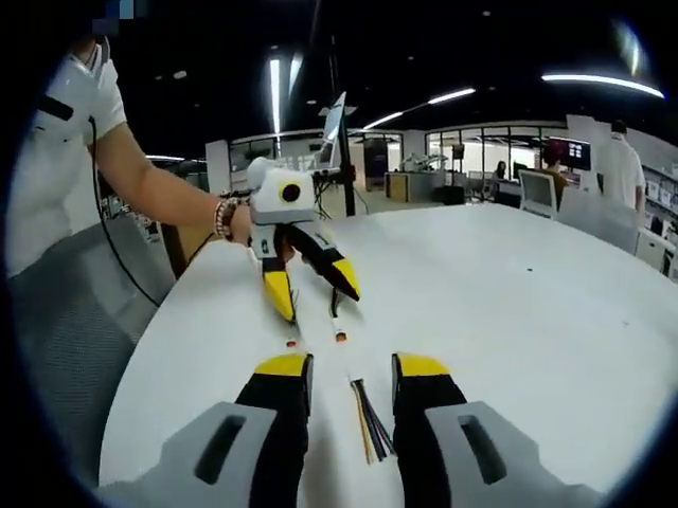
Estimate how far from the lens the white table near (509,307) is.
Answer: I'd say 215 mm.
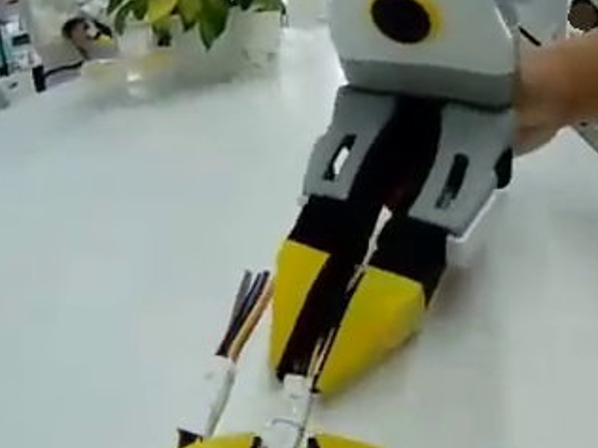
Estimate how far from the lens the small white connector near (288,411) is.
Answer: I'd say 129 mm.
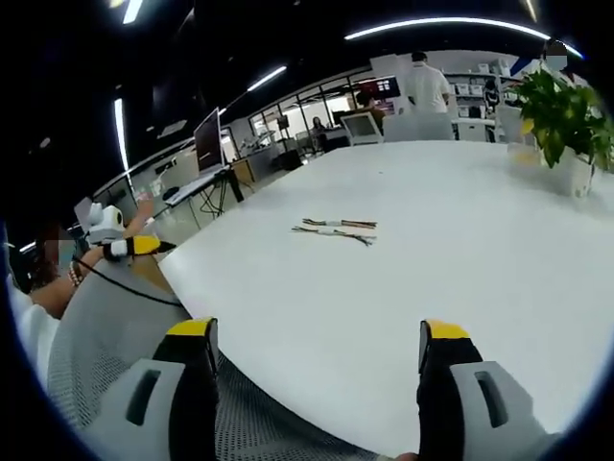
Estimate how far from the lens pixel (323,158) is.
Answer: I'd say 1050 mm.
